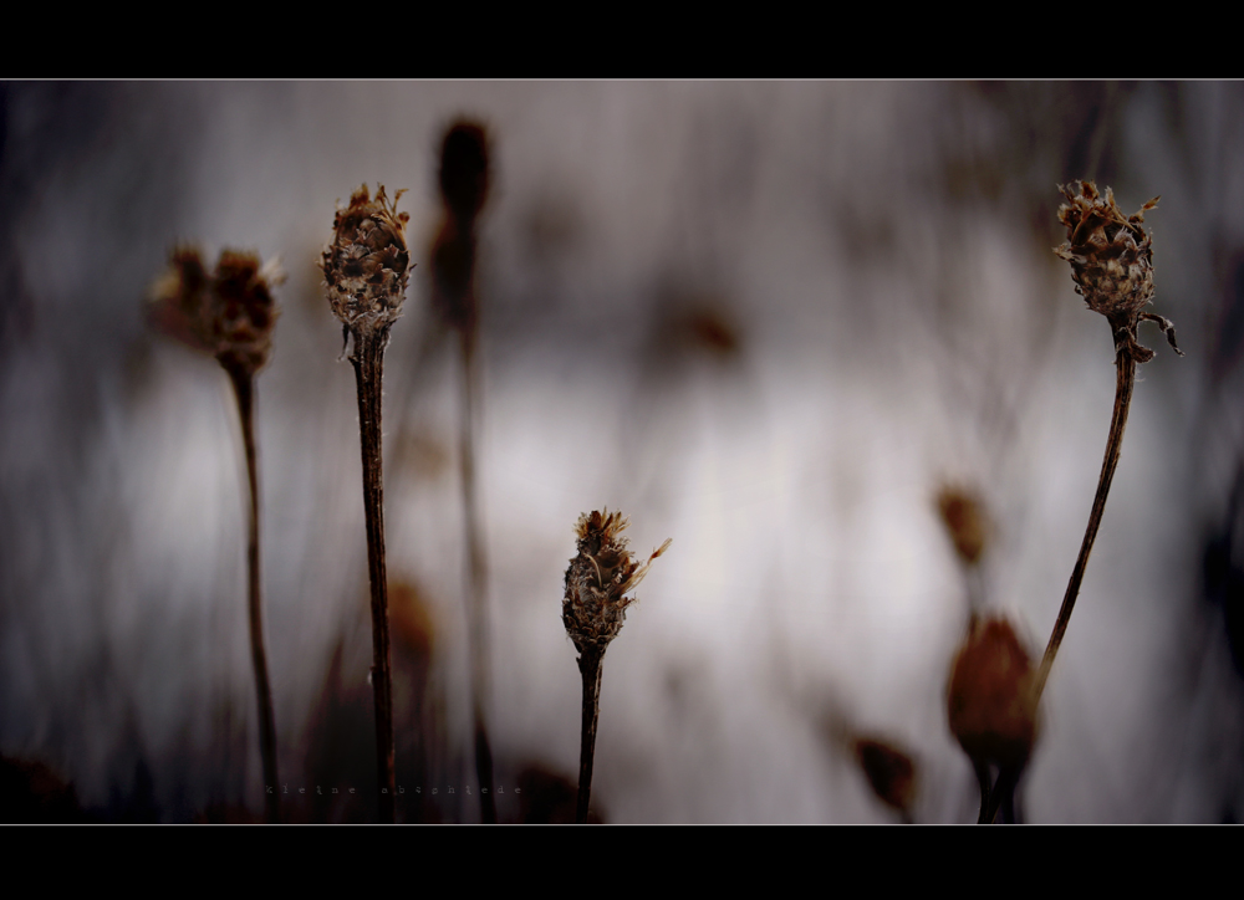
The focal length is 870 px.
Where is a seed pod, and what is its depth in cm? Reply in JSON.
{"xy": [1111, 262], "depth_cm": 14.1}
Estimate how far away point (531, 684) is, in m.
0.148
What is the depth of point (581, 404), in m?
0.149
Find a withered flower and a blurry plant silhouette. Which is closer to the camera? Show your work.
Withered flower: at (370, 323), depth ≈ 12.7 cm
Blurry plant silhouette: at (467, 330), depth ≈ 14.8 cm
Depths: 12.7 < 14.8
Closer: withered flower
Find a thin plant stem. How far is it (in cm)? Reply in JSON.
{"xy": [474, 574], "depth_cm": 14.8}
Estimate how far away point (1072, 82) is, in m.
0.151
